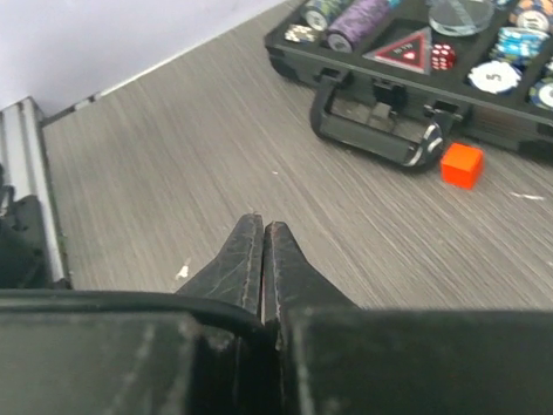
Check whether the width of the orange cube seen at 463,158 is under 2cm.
No

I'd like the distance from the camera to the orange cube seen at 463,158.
41.4cm.

